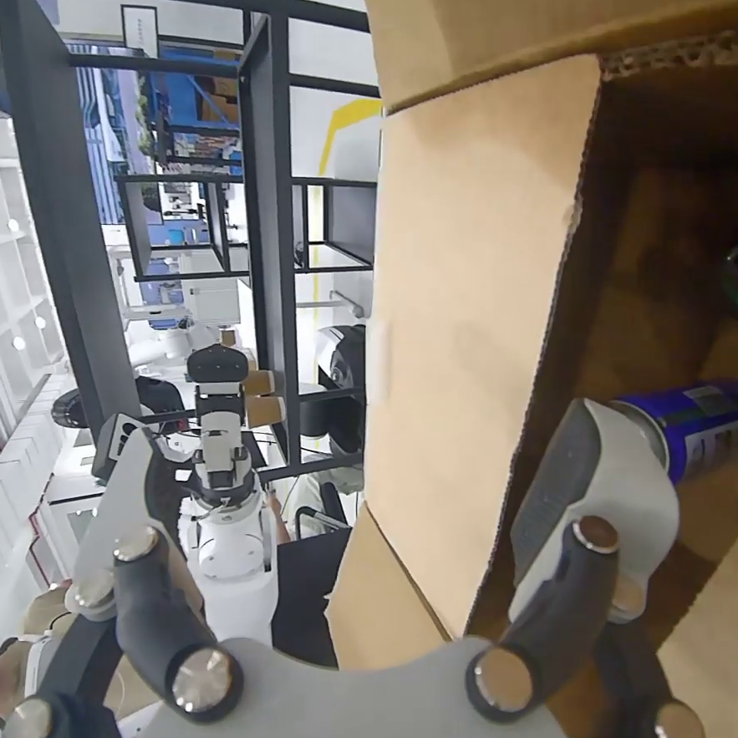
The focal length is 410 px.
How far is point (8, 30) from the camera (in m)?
0.405
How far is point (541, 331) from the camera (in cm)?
11.6
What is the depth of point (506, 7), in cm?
9.7
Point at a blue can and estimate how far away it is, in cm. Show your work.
Pixel: (714, 427)
Endpoints: (686, 388), (716, 466)
Size in pixels = sqrt((716 - 686)**2 + (466 - 388)**2) = 84 px
Real size ~ 3.2 cm
Distance from the camera = focal length * real size / size in pixels = 410 * 3.2 / 84 = 15.6 cm
